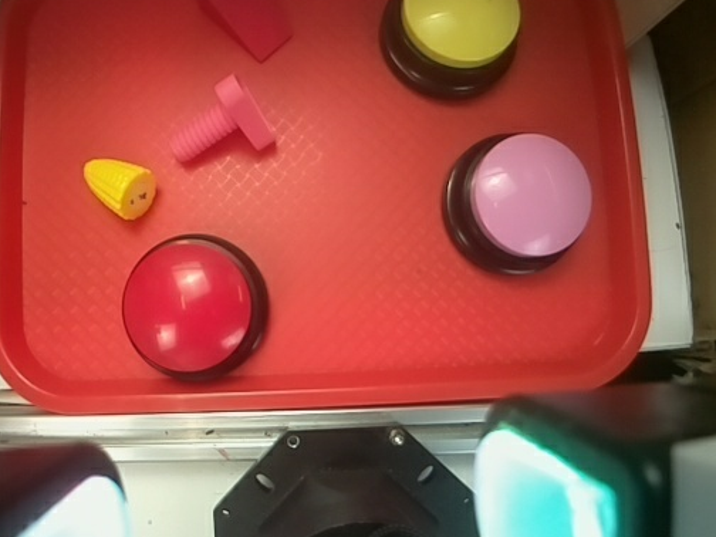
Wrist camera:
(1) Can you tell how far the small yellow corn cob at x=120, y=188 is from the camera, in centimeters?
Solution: About 26.1 centimeters.
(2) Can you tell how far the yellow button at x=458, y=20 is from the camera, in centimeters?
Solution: About 26.7 centimeters.
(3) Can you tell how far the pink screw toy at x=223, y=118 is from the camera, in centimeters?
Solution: About 26.9 centimeters.
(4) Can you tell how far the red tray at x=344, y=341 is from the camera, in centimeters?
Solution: About 29.0 centimeters.
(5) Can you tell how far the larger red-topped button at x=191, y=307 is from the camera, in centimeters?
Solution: About 25.6 centimeters.
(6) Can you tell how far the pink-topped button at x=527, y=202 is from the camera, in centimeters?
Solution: About 26.4 centimeters.
